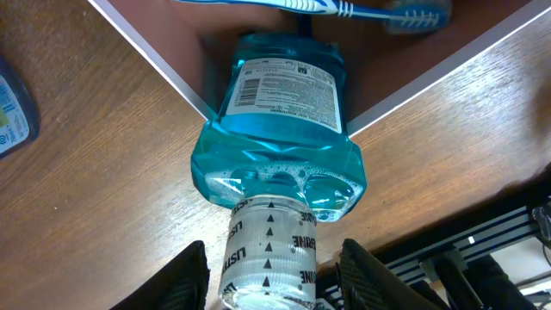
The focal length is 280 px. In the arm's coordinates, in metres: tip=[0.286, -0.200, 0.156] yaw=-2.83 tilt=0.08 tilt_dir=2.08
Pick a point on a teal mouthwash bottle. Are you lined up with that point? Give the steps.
Teal mouthwash bottle: pixel (278, 164)
Going straight down, the gripper lands at: (272, 95)
Error right in the image ≈ 0.001 m
Error up in the image ≈ 0.014 m (measured in the arm's xy plane; from this camera angle, the point appears below the landing spot)
Image right, in the arm's axes = (cos(yaw), sin(yaw)) = (cos(-2.83), sin(-2.83)) = (-0.952, -0.307)
Image up, in the arm's axes = (-sin(yaw), cos(yaw)) = (0.307, -0.952)
Move = error right × image right + error up × image up = 0.001 × (-0.952, -0.307) + 0.014 × (0.307, -0.952) = (0.003, -0.014) m
New position = tip + move = (0.286, -0.200) + (0.003, -0.014) = (0.289, -0.214) m
Distance to move = √(0.003² + (-0.014)²) = 0.014 m
Lined up (within 0.02 m)? 0.014 < 0.02, so yes
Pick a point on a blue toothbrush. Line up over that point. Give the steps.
Blue toothbrush: pixel (411, 16)
Going straight down, the gripper lands at: (272, 95)
Error right in the image ≈ 0.082 m
Error up in the image ≈ 0.065 m
Image right, in the arm's axes = (cos(yaw), sin(yaw)) = (cos(-2.83), sin(-2.83)) = (-0.952, -0.307)
Image up, in the arm's axes = (-sin(yaw), cos(yaw)) = (0.307, -0.952)
Move = error right × image right + error up × image up = 0.082 × (-0.952, -0.307) + 0.065 × (0.307, -0.952) = (-0.058, -0.087) m
New position = tip + move = (0.286, -0.200) + (-0.058, -0.087) = (0.228, -0.287) m
Distance to move = √((-0.058)² + (-0.087)²) = 0.105 m
Already lined up (within 0.02 m)? 0.105 ≥ 0.02, so no
